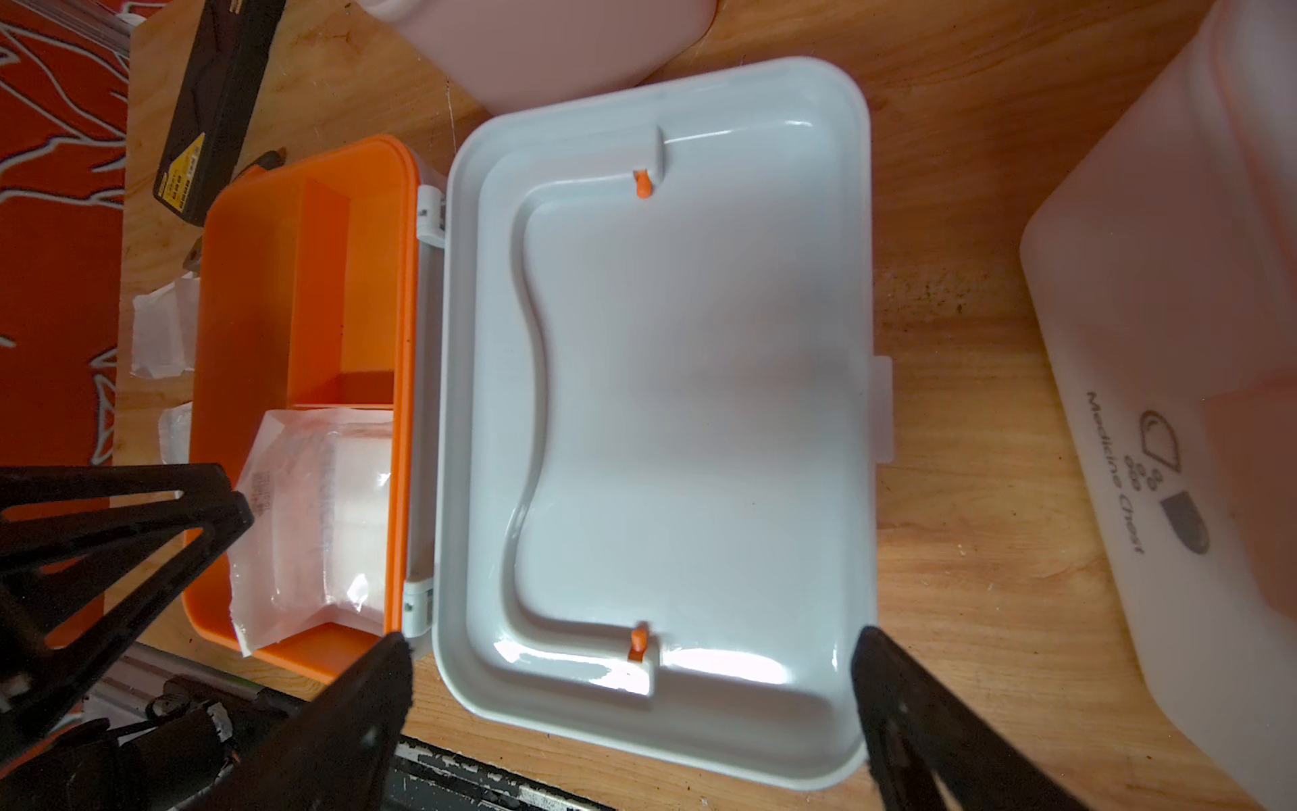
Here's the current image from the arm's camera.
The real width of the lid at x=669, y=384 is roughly 6.6 inches.
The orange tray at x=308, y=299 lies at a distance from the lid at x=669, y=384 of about 7.6 inches.
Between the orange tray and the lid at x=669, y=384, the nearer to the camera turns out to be the lid.
